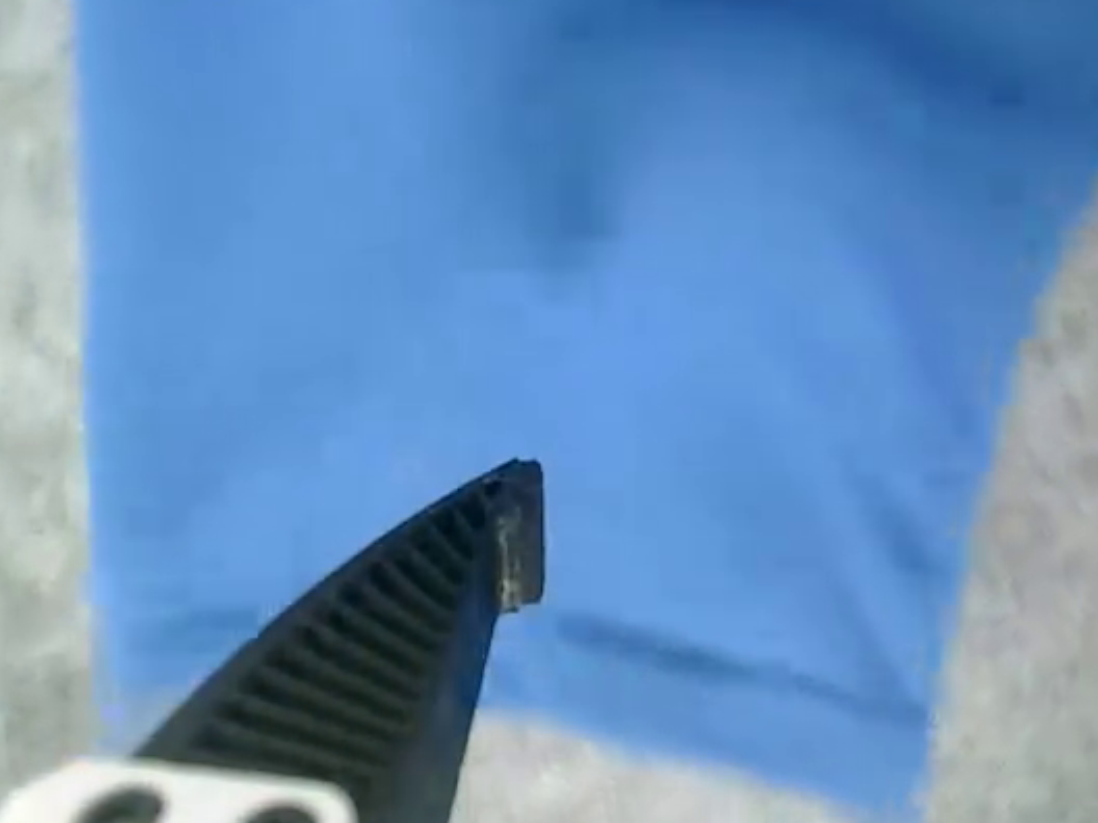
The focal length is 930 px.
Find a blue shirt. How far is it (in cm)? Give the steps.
Position in the image: (612, 152)
Endpoints: (86, 338), (1017, 338)
Apparent span = 1017 − 86 = 931 px
True span ≈ 17.2 cm
Depth = focal length × true span / apparent span = 930 × 17.2 / 931 = 17.2 cm
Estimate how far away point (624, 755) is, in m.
0.21
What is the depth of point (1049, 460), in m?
0.18
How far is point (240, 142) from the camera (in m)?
0.16
